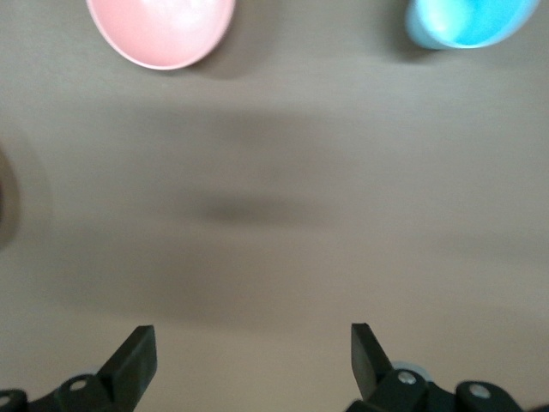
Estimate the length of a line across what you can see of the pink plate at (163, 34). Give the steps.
Physical span ≈ 11.2 cm
Opposite edges: (102, 34), (223, 34)
Span in the image = 223 - 102 = 121 px
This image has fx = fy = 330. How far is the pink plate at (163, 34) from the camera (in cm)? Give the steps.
Distance = focal length × physical span / span in the image = 330 × 11.2 / 121 = 30.5 cm
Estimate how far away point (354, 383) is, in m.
0.448
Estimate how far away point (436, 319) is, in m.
0.403
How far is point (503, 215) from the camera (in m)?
0.356
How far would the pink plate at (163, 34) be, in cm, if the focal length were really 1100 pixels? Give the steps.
Distance = focal length × physical span / span in the image = 1100 × 11.2 / 121 = 101.8 cm
